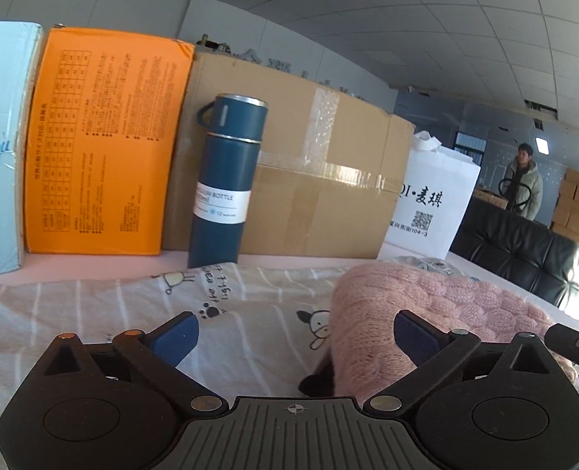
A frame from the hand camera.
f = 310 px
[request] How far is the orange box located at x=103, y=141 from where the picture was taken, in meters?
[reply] The camera sees the orange box located at x=103, y=141 at a depth of 0.303 meters.
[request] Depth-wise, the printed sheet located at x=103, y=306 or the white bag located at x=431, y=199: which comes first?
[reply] Weighing the printed sheet located at x=103, y=306 against the white bag located at x=431, y=199 for camera distance, the nearer is the printed sheet.
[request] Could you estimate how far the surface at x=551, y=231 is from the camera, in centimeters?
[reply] Along the camera's viewing axis, the surface at x=551, y=231 is 113.0 centimeters out.
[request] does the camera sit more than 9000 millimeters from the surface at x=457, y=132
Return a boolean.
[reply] False
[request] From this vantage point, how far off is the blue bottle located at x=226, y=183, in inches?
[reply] Measured from the camera, the blue bottle located at x=226, y=183 is 13.0 inches away.
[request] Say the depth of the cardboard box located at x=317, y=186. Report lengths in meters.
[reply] The distance between the lens and the cardboard box located at x=317, y=186 is 0.475 meters.
